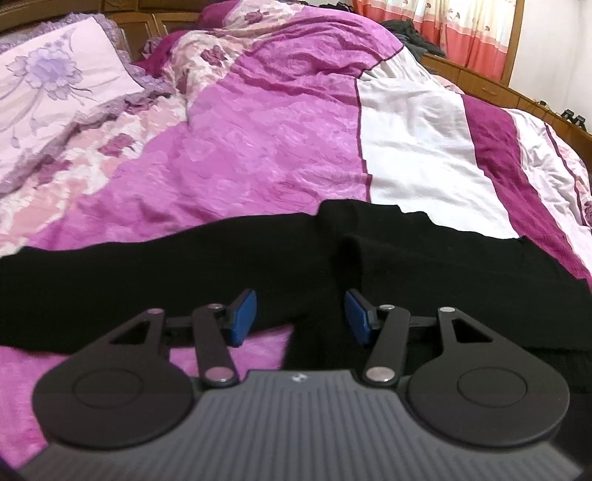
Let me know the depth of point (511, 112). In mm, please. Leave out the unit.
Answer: 589
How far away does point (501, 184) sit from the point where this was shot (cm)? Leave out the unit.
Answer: 47.7
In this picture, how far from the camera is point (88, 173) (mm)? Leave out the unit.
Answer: 319
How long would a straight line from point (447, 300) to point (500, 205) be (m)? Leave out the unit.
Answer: 0.320
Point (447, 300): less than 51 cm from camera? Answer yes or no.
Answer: Yes
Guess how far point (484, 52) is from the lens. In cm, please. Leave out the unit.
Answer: 166.0
